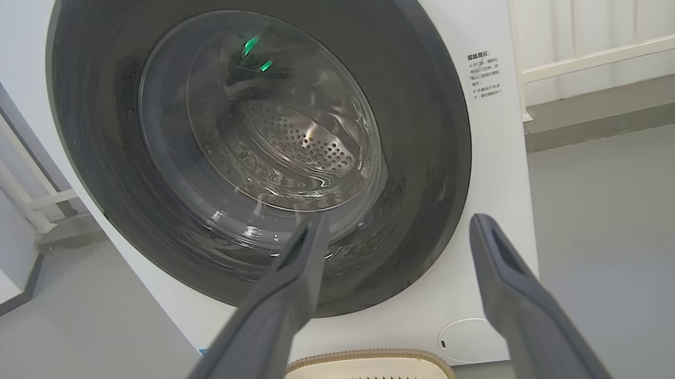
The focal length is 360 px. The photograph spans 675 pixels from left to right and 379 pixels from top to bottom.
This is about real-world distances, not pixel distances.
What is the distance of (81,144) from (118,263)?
3.396 feet

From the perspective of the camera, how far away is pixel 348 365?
0.521 meters

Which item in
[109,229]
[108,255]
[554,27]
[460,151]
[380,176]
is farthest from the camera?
[108,255]

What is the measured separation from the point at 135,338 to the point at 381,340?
693 mm

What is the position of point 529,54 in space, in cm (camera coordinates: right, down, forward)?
(62.5, -44.3, 106.4)

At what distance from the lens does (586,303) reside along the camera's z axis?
575mm

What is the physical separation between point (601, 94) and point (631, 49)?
0.592 feet

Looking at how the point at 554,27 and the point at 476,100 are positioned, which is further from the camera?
the point at 554,27

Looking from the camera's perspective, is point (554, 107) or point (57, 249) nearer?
point (554, 107)

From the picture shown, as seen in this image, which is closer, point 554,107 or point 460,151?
point 460,151

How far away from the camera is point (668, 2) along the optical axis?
0.892 m

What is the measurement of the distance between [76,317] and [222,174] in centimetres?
94.7

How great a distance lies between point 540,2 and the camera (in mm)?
989

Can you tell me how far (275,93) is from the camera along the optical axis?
0.431 m

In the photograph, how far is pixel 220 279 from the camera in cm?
50.5

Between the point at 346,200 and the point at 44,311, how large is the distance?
4.122ft

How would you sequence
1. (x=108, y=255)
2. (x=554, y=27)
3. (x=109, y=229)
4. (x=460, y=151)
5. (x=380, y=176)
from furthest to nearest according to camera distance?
1. (x=108, y=255)
2. (x=554, y=27)
3. (x=109, y=229)
4. (x=380, y=176)
5. (x=460, y=151)

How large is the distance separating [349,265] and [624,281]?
1.699 ft

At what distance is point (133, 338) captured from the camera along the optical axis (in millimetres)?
953

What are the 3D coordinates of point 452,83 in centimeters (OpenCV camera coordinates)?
(10.1, -9.4, 29.8)

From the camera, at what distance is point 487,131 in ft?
1.168

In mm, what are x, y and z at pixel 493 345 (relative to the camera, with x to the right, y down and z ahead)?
(229, 232, 513)

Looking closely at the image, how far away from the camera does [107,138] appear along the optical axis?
44.4 cm
